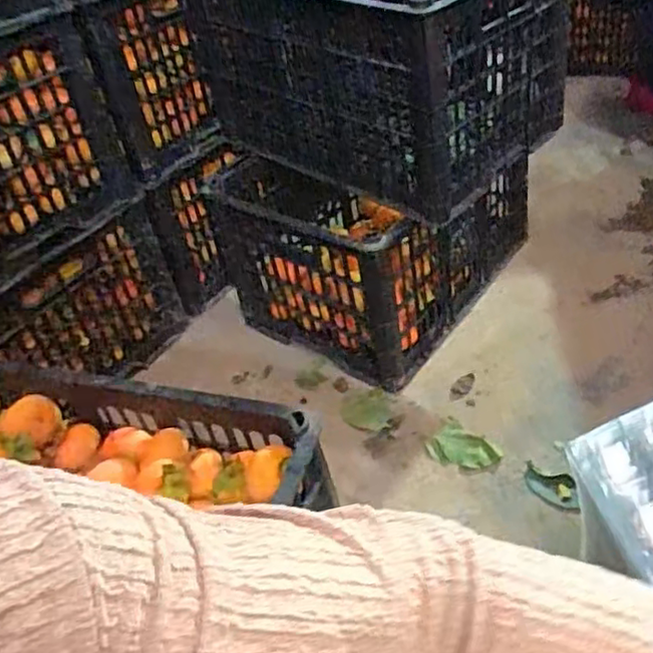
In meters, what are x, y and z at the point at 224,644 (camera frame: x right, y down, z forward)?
(-0.033, 0.107, 0.245)

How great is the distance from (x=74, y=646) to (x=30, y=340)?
0.84 metres

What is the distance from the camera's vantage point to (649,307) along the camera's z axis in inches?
43.06

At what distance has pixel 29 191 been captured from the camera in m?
0.91

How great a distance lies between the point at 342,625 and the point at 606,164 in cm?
150.2

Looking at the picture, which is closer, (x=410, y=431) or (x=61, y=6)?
(x=61, y=6)

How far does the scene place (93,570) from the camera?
22.6 cm

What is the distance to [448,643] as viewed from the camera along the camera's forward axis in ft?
0.96

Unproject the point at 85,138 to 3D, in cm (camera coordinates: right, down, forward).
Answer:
(-33.9, -27.1, 94.5)

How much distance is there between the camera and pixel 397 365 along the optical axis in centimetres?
104.0

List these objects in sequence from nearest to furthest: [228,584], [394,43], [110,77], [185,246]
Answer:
1. [228,584]
2. [394,43]
3. [110,77]
4. [185,246]

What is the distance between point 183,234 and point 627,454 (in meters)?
0.83

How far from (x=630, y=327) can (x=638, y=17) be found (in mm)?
848

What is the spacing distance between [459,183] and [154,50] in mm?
509

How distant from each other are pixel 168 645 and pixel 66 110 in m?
0.83

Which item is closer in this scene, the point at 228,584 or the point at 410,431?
the point at 228,584

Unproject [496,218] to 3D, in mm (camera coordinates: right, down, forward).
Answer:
(326, -208, 1192)

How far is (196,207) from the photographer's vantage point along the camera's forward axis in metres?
1.17

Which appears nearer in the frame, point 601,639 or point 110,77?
point 601,639

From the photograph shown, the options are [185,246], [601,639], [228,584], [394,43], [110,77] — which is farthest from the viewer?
[185,246]

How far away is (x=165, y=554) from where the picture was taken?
0.25 meters

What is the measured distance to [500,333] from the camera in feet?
3.55

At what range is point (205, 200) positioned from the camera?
1.14m
